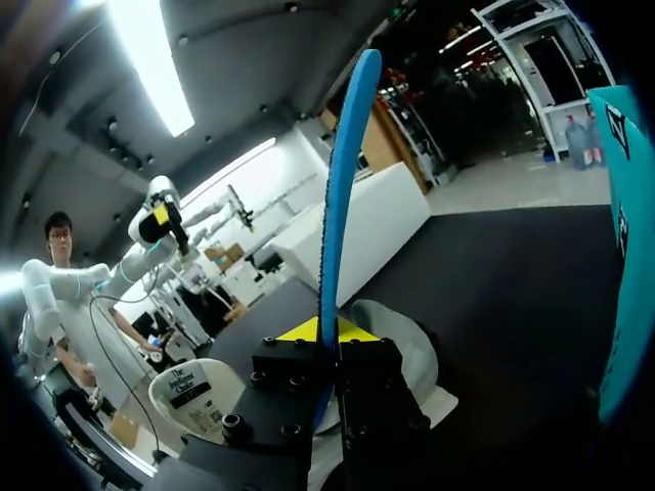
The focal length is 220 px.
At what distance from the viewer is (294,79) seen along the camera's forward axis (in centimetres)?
367.7

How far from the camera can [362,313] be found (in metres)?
0.136

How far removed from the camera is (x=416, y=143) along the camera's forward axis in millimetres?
2881

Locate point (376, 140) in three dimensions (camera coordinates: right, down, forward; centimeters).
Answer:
(74.8, -155.4, 306.3)

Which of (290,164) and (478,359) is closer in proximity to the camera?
(478,359)

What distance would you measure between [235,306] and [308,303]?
3.824 m

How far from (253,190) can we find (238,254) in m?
1.405

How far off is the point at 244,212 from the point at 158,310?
1370 mm

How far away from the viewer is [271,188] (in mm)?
4515

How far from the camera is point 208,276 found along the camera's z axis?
12.643 feet

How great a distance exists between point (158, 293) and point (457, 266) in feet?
7.461

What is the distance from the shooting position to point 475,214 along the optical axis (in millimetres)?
348

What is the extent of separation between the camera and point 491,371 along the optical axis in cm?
12.1

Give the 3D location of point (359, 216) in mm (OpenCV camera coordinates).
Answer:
(57, -44, 387)

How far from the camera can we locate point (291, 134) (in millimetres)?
4622

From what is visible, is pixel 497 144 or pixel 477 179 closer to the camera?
pixel 477 179

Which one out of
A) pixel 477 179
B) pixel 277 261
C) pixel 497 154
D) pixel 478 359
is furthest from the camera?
pixel 497 154
